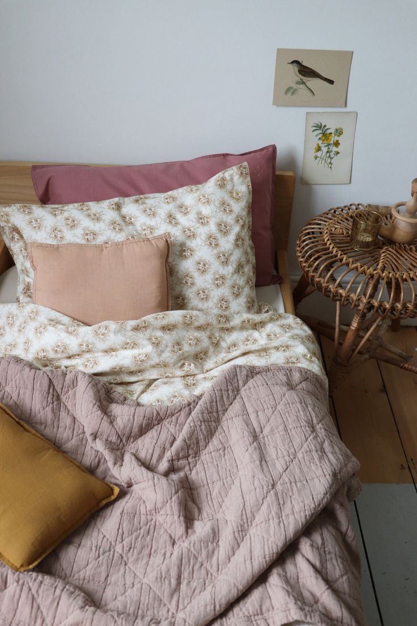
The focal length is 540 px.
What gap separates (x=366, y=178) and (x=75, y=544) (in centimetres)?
154

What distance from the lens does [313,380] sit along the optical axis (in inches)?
54.5

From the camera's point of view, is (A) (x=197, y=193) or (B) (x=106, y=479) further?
(A) (x=197, y=193)

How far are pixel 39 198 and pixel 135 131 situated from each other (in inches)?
15.6

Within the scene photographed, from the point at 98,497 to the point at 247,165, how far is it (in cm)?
105

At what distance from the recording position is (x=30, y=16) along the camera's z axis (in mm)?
1618

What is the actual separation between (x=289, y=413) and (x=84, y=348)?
0.55 meters

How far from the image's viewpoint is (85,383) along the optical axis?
130 cm

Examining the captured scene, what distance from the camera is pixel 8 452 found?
1098 mm

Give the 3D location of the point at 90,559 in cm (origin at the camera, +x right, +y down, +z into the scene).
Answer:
(-22, 46, 101)

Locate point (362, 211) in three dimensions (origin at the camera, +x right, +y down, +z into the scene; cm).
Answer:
(46, -30, 161)

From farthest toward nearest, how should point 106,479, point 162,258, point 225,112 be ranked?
1. point 225,112
2. point 162,258
3. point 106,479

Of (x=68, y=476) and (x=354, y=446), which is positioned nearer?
(x=68, y=476)

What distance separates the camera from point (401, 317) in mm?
1538

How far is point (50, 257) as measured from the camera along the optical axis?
1.44m

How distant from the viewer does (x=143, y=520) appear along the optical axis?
41.9 inches

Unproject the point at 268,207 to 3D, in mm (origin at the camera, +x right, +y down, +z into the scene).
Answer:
(197, -345, 1758)

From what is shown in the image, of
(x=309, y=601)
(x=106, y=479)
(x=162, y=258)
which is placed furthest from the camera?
(x=162, y=258)

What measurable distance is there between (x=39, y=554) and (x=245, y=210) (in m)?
1.04

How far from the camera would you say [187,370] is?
4.65ft

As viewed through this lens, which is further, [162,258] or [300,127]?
[300,127]

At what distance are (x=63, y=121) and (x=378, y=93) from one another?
1045 millimetres

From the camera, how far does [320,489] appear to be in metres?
1.07
